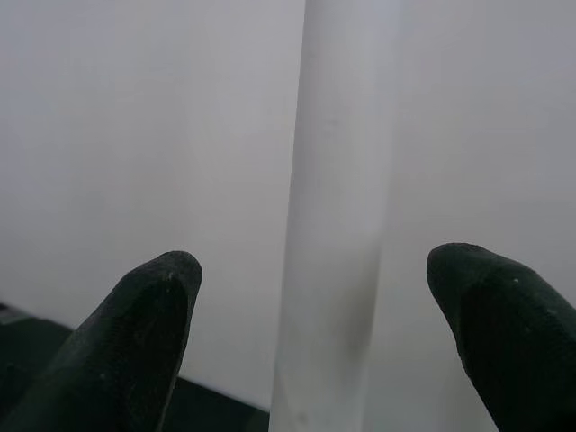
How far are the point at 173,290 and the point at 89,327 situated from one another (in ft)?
0.059

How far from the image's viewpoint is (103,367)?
2.27 inches

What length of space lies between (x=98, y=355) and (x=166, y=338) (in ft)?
0.055

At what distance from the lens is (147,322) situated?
6.7 cm

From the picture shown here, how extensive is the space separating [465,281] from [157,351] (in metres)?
0.065

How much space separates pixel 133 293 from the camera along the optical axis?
0.070 meters

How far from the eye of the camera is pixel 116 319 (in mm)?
64

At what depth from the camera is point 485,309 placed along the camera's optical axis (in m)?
0.075

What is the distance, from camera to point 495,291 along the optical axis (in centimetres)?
7.2

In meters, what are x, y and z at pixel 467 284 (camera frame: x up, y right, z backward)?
(-0.015, 0.037, -0.080)

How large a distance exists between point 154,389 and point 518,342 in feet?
0.218

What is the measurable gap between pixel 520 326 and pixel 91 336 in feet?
0.245

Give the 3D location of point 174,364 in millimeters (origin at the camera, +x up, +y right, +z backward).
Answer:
(-32, -26, -79)

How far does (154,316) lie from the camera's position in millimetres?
69

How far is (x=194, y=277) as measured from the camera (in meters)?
0.096

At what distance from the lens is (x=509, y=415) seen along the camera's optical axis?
6.7cm

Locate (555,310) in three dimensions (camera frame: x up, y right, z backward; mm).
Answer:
(-16, 45, -64)
